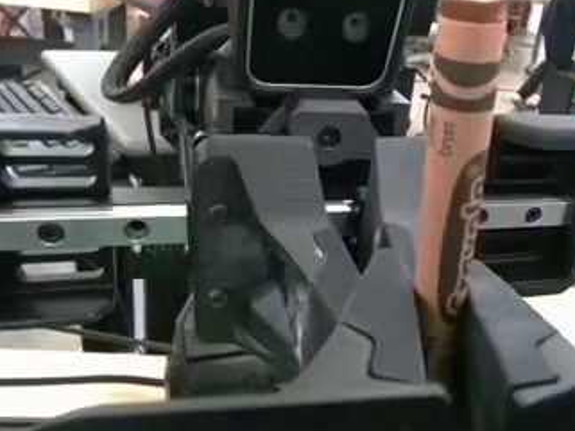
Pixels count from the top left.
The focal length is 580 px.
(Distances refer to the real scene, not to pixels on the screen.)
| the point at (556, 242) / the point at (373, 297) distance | 13.9cm |
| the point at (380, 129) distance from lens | 19.8cm |
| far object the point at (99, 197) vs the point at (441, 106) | The point at (99, 197) |
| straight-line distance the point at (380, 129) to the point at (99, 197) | 9.1cm |
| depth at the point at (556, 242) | 19.7cm |
